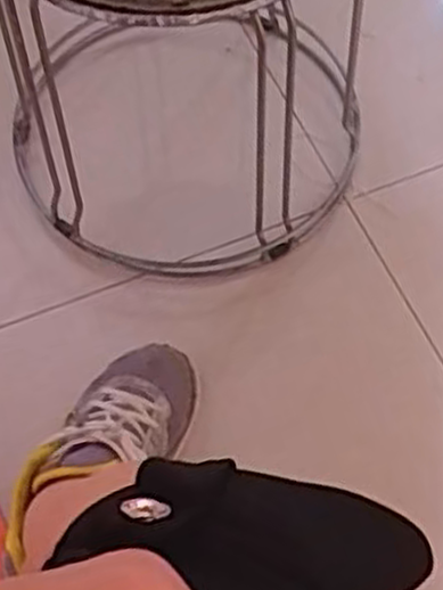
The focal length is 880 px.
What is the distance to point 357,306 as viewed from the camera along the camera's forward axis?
86.6 cm

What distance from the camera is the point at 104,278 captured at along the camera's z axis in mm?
885

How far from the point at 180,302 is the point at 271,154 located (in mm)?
174

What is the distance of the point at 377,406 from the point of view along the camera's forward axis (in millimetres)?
818

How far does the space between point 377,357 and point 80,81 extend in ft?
1.653

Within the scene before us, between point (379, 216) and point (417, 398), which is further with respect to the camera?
point (379, 216)

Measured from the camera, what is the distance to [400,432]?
806mm

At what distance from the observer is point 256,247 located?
88.7 cm

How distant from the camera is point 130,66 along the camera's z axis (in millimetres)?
1087

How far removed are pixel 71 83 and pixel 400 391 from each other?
54.5 cm

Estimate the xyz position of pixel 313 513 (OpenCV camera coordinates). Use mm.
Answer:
(33, 78, 321)

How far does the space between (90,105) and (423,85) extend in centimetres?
41.9

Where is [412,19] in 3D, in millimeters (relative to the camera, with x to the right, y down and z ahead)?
(255, -367, 1153)

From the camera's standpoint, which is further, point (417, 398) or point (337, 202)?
point (337, 202)

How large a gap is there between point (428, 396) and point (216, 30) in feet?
1.719

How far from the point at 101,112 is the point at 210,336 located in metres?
0.363

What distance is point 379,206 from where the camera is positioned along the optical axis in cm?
92.2

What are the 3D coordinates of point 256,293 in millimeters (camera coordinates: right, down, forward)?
(35, -2, 881)

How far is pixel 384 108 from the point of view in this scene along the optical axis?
3.631 ft

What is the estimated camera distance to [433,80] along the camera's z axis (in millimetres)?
1112
